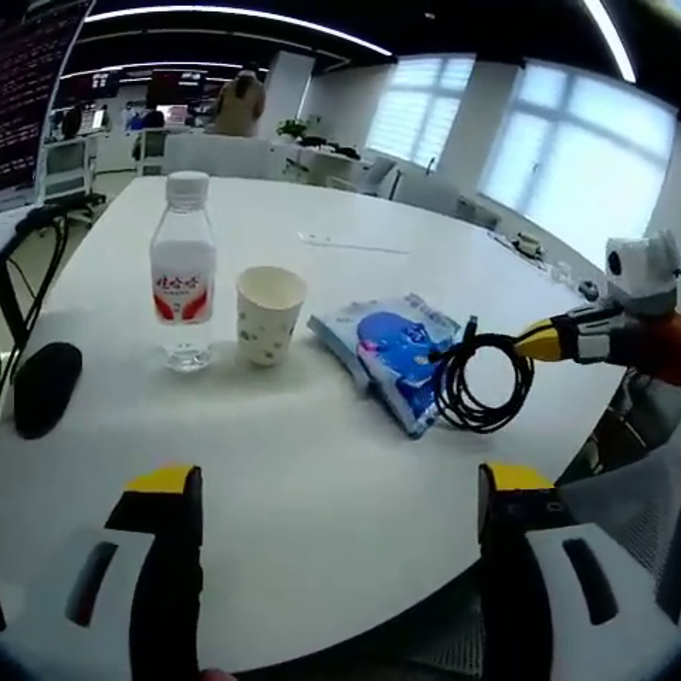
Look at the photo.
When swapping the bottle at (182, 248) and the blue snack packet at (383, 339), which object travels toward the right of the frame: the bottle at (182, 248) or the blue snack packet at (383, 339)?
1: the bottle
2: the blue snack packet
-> 1: the bottle
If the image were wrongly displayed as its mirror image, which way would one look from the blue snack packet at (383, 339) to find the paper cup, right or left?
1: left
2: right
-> 2: right
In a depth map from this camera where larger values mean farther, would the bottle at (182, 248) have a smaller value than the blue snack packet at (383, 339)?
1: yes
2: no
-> 1: yes
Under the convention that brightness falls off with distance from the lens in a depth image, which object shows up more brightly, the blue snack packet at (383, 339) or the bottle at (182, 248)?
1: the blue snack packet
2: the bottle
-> 2: the bottle
